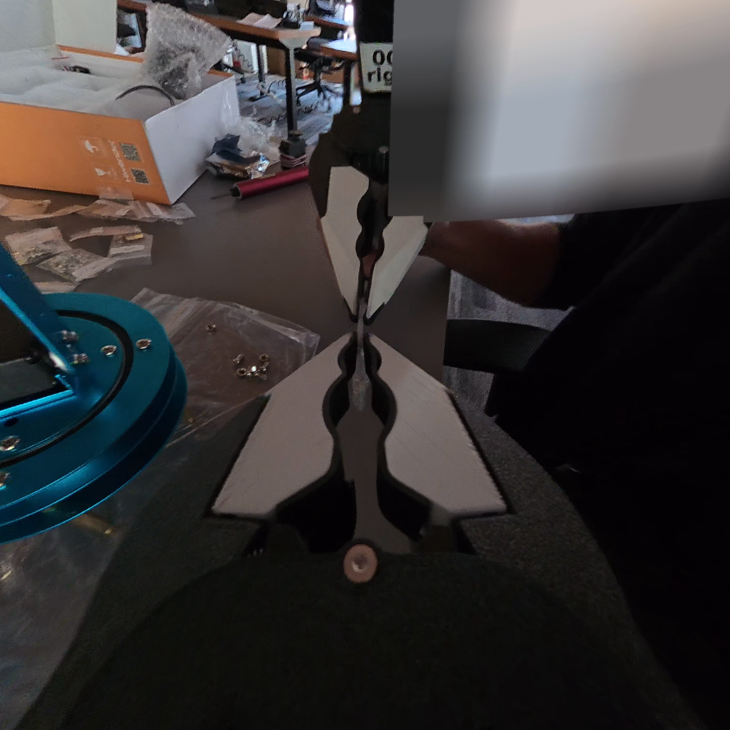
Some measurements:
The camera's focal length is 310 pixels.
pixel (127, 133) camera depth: 32.7 centimeters
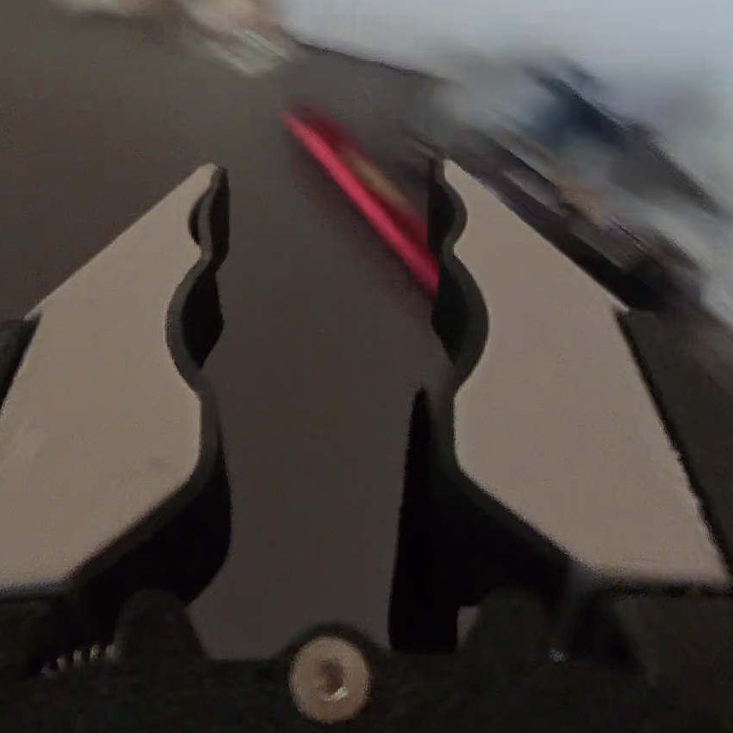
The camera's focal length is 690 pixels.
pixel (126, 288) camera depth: 9.6 centimeters
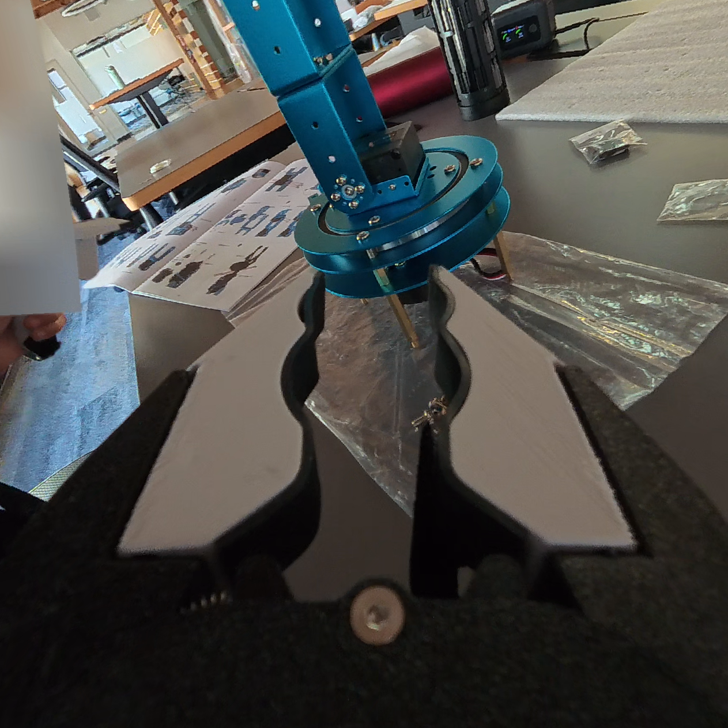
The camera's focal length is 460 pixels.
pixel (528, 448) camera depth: 7.7 centimeters
